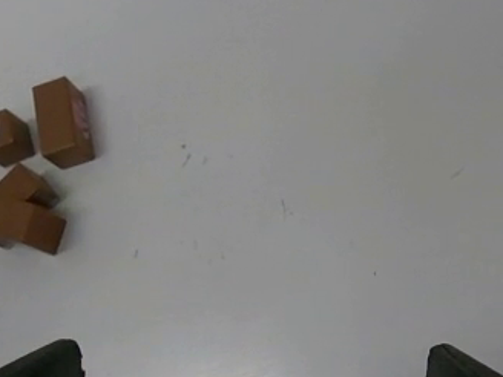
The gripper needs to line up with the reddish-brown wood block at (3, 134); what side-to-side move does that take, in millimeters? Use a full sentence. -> To line the gripper up with the reddish-brown wood block at (3, 134), it needs to move 203 mm left.
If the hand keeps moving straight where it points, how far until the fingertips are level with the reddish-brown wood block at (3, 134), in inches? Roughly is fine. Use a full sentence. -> Looking down the gripper's axis, the fingertips are behind the reddish-brown wood block at (3, 134) by 12 in.
